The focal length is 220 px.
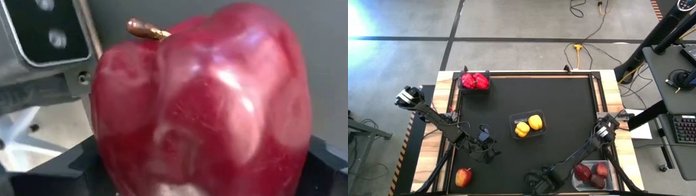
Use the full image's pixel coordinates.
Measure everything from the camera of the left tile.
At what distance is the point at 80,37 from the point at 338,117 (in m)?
0.142

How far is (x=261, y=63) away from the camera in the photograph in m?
0.060

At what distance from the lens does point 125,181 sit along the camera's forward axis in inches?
2.79

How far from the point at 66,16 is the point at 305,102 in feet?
0.353

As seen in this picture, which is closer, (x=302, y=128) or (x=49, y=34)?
(x=302, y=128)

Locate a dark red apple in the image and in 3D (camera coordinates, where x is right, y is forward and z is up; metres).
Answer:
(201,104), at (0.007, 0.056, -0.002)

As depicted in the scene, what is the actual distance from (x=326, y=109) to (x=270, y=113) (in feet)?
0.267

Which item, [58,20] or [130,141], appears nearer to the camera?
[130,141]

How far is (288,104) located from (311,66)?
0.222 ft

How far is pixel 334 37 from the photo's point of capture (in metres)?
0.110

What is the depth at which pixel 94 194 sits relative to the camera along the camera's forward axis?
0.207 ft

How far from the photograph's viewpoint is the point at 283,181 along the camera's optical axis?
0.066m

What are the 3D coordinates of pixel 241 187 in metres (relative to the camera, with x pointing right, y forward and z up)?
(0.018, 0.060, -0.024)

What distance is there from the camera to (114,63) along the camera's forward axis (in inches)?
2.69

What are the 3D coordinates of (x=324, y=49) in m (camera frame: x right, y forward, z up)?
(0.078, 0.113, 0.025)

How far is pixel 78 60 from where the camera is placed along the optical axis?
108 millimetres

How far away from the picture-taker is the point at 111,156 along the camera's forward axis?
0.233 feet

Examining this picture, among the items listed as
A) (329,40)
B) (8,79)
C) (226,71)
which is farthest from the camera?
(329,40)
